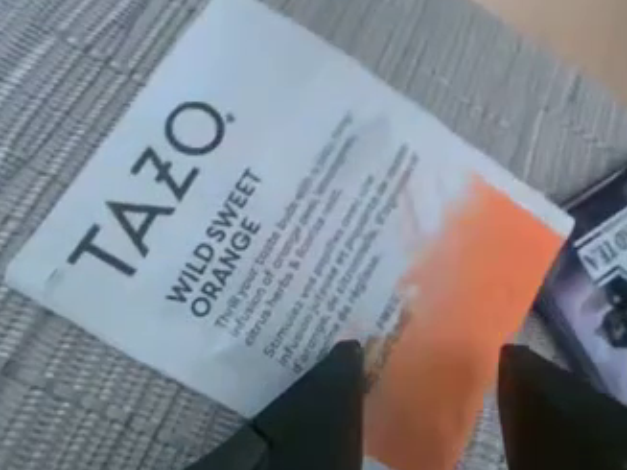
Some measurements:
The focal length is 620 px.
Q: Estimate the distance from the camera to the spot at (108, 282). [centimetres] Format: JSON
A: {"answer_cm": 9.2}
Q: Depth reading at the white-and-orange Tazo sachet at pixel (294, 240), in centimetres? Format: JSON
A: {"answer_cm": 10.4}
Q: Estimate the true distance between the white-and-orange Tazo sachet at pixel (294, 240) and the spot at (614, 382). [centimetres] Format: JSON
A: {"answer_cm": 7.4}
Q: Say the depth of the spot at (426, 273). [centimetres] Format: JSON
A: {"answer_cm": 11.3}
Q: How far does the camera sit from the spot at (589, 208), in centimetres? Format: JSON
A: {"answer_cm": 13.9}
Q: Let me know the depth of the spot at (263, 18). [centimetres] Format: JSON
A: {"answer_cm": 12.4}
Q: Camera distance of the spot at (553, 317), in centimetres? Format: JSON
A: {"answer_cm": 12.4}
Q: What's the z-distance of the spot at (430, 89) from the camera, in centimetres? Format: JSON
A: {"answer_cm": 13.4}
